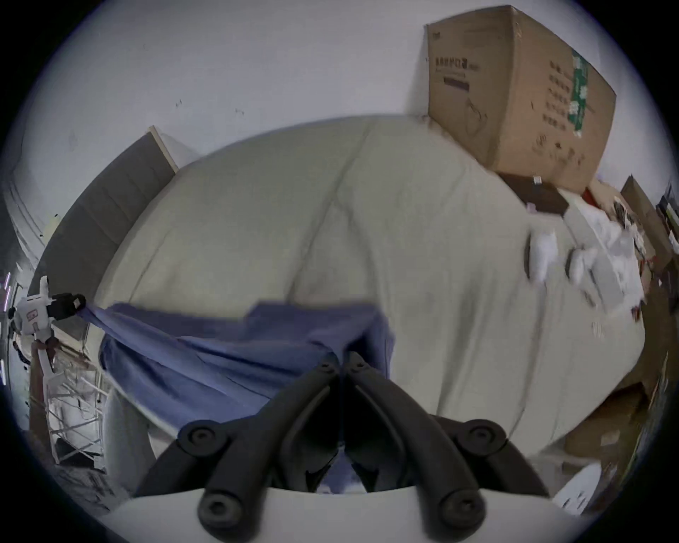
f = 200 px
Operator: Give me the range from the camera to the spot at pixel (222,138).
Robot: 33 inches
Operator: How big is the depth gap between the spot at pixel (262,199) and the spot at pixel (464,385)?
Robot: 10 inches
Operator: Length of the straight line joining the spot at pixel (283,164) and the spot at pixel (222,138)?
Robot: 28 inches
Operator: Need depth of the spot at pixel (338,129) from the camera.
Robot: 26 inches
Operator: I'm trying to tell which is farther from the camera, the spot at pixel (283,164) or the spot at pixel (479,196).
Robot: The spot at pixel (283,164)
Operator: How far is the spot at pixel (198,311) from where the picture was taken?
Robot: 11 inches
